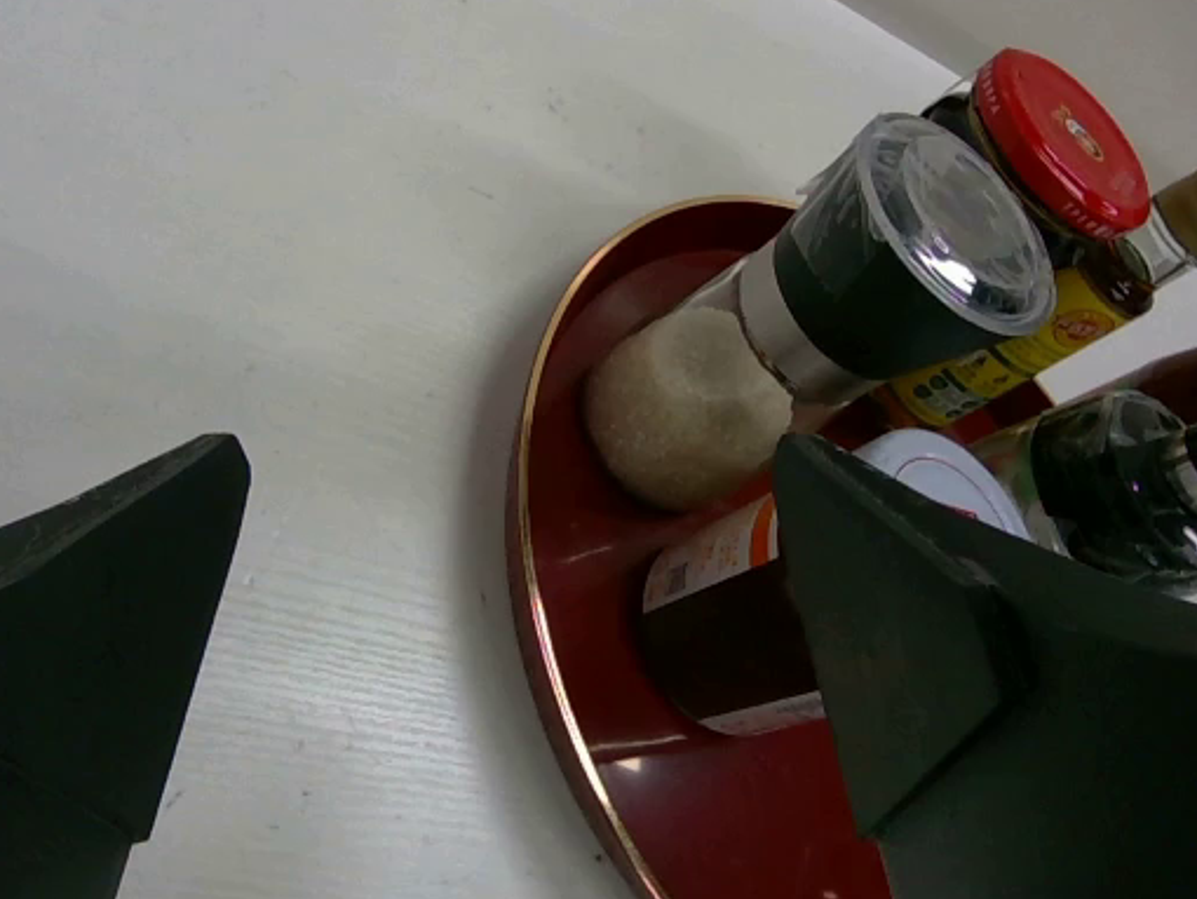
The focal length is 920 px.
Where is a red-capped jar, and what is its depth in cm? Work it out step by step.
Location: (1029, 116)
Edges: (979, 70), (1121, 236)
Apparent span = √((1121 − 979)² + (236 − 70)²) = 218 px
Physical span ≈ 6.2 cm
Distance = focal length × physical span / apparent span = 920 × 6.2 / 218 = 26.2 cm
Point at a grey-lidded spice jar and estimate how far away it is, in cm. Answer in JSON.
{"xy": [909, 264], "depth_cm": 19.9}
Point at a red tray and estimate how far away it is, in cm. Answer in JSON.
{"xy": [705, 820], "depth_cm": 25.7}
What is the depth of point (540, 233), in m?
0.339
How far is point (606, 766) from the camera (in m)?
0.250
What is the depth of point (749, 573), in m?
0.236
